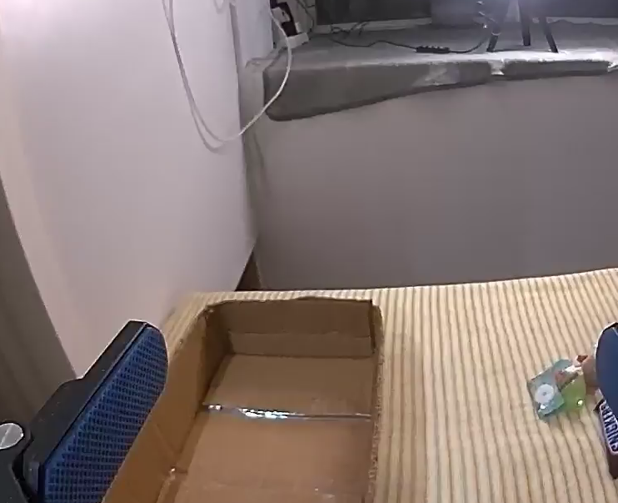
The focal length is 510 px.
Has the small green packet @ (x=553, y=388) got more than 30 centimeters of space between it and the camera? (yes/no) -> Yes
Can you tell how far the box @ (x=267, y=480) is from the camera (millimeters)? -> Approximately 360 millimeters
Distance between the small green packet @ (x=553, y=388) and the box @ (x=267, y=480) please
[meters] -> Approximately 0.240 meters
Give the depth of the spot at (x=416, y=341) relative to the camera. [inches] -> Approximately 19.2 inches
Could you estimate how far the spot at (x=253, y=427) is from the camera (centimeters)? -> Approximately 41.2 centimeters
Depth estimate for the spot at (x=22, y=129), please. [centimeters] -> Approximately 33.0 centimeters
